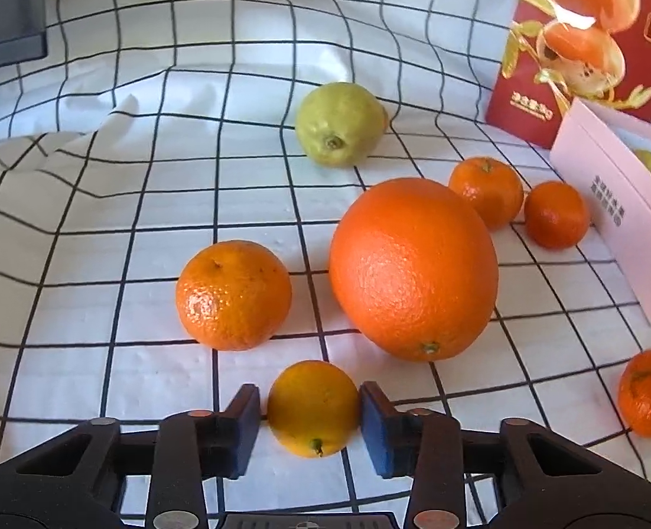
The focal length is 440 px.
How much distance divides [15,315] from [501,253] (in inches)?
10.83

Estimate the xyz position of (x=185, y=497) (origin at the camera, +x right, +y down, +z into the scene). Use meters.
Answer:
(-0.023, 0.039, 0.064)

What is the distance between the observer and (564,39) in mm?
313

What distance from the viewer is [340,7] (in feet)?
1.125

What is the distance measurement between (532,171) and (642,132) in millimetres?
138

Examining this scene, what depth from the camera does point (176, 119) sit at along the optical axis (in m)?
0.295

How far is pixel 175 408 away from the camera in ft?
0.532

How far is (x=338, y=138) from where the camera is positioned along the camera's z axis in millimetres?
262

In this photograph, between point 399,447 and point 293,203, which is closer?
point 399,447

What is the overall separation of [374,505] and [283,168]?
220mm

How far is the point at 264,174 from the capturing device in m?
0.288

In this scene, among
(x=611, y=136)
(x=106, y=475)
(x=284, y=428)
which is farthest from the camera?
(x=611, y=136)

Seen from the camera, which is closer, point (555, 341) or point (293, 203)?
point (555, 341)

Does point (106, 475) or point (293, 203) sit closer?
point (106, 475)

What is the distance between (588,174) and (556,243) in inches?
3.83

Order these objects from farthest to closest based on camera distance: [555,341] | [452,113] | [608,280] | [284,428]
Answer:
[452,113] > [608,280] > [555,341] > [284,428]

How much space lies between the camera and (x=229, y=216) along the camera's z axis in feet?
0.827

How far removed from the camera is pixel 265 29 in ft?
1.005

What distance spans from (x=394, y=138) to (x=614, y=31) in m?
0.234

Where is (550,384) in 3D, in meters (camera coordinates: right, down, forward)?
(0.110, 0.057, 0.189)

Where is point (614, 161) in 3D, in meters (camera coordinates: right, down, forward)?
(0.215, -0.078, 0.270)

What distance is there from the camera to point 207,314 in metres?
0.164

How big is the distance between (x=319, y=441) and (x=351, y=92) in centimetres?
21.7
